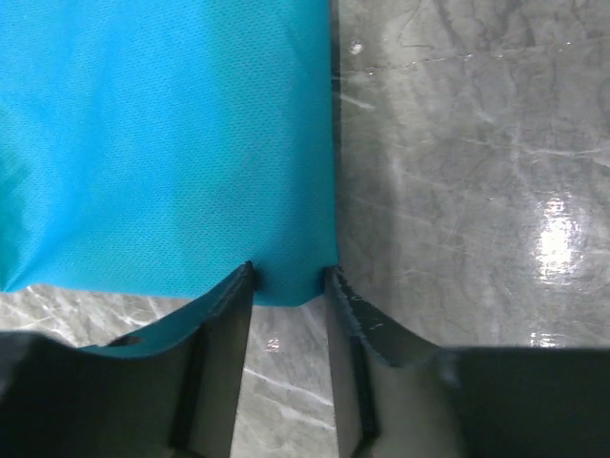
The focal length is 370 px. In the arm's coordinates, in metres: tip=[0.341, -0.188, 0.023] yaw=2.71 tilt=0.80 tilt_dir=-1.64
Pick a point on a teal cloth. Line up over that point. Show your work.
Teal cloth: pixel (166, 142)
Going straight down, the gripper lands at: (288, 275)
Gap right in the picture ≈ -0.049 m
Gap up in the picture ≈ 0.052 m
Picture right, in the arm's axes = (cos(yaw), sin(yaw)) = (cos(2.71), sin(2.71)) = (-0.908, 0.418)
Picture up, in the arm's axes = (-sin(yaw), cos(yaw)) = (-0.418, -0.908)
Move = gap right · picture right + gap up · picture up = -0.049 · (-0.908, 0.418) + 0.052 · (-0.418, -0.908) = (0.023, -0.068) m
Target = tip + move = (0.341, -0.188) + (0.023, -0.068) = (0.364, -0.256) m
Length of the move = √(0.023² + (-0.068)²) = 0.072 m
Lined up to begin with (within 0.02 m)? 0.072 ≥ 0.02, so no
